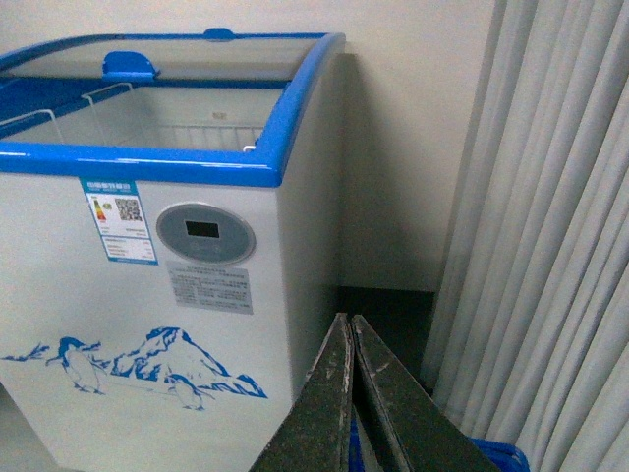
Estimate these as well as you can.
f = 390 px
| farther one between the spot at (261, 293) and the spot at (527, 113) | The spot at (527, 113) |
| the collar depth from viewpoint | No collar visible |
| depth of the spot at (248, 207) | 40.8 cm |
